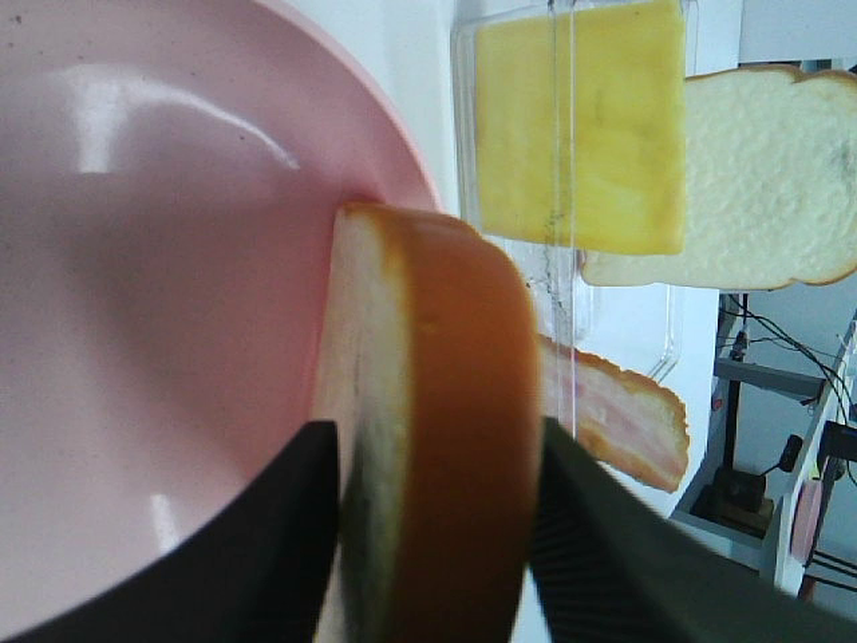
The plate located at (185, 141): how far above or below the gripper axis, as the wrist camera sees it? 4.9 centimetres up.
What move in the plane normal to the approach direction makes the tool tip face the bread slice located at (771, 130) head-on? Needs 15.5 centimetres right and 3.5 centimetres up to point at the bread slice located at (771, 130).
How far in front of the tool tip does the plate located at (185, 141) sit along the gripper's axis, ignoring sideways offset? Close to 6.5 centimetres.
